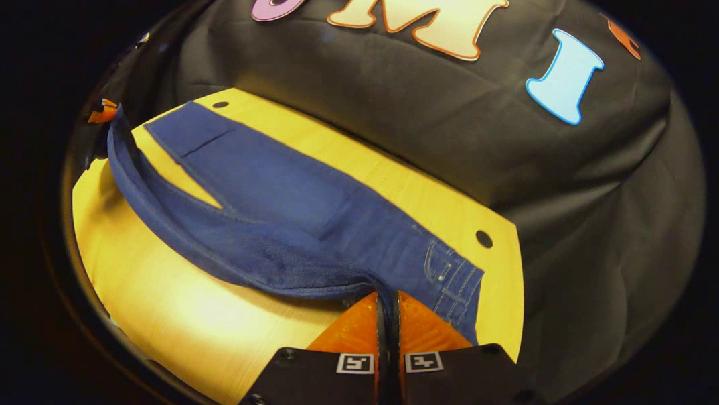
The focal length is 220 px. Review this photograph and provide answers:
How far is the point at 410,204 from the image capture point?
1.400ft

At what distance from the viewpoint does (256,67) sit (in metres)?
0.425

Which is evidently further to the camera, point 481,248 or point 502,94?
point 481,248

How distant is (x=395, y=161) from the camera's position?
0.521 metres

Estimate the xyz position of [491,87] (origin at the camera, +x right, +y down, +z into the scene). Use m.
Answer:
(0.254, -0.265, 0.308)

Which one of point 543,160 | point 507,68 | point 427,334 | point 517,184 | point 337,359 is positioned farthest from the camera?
point 517,184

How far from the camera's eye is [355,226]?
330mm

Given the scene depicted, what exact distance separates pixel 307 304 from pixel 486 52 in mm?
555

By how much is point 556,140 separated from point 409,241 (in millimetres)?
426

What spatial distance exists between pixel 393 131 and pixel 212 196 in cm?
40.0

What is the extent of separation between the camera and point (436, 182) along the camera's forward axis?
517 millimetres

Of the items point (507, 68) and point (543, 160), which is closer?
point (507, 68)

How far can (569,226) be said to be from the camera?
41.7 centimetres

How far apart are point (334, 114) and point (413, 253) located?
1.301 feet

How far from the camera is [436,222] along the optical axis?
41.0 cm

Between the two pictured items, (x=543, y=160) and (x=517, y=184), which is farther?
(x=517, y=184)

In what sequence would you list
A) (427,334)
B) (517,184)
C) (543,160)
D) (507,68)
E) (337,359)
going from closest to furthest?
(337,359) < (427,334) < (507,68) < (543,160) < (517,184)

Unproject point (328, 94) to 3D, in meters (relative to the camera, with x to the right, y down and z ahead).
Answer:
(-0.081, -0.286, 0.445)

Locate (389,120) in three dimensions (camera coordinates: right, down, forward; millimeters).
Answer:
(63, -210, 447)

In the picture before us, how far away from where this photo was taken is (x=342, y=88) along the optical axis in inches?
16.68

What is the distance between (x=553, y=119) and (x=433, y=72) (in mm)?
288

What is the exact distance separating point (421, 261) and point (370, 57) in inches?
18.19

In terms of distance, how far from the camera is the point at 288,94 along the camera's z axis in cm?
47.2
